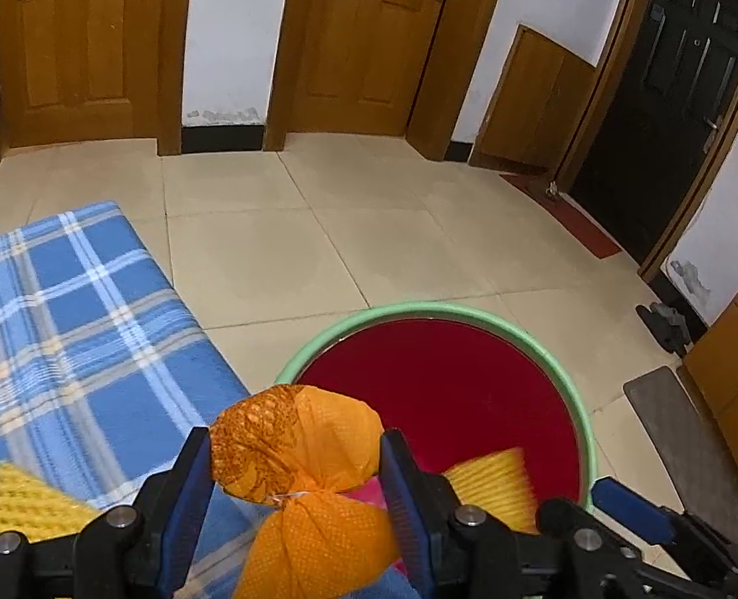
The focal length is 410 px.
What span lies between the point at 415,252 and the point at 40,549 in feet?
4.525

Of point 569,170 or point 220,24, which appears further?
point 569,170

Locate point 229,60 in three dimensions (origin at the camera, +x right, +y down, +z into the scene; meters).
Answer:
(-0.493, -0.942, 1.324)

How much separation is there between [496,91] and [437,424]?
2.066 metres

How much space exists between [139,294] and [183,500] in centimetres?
19.0

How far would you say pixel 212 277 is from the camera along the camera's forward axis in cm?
104.3

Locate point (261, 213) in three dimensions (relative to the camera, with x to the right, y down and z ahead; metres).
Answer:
(-0.353, -0.295, 1.321)

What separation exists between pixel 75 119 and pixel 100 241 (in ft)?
5.685

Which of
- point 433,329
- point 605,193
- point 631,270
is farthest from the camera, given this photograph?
point 605,193

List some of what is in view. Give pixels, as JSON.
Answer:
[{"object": "orange mesh bag", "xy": [307, 492]}]

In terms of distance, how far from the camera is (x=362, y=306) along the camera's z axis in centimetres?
112.1

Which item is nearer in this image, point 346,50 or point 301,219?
point 301,219

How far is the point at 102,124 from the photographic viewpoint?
1.433m

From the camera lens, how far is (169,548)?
60mm

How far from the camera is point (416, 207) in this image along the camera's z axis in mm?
1638

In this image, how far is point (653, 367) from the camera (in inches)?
53.90

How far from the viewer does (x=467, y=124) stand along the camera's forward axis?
2051 mm

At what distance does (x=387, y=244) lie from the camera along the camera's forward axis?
1.377 m
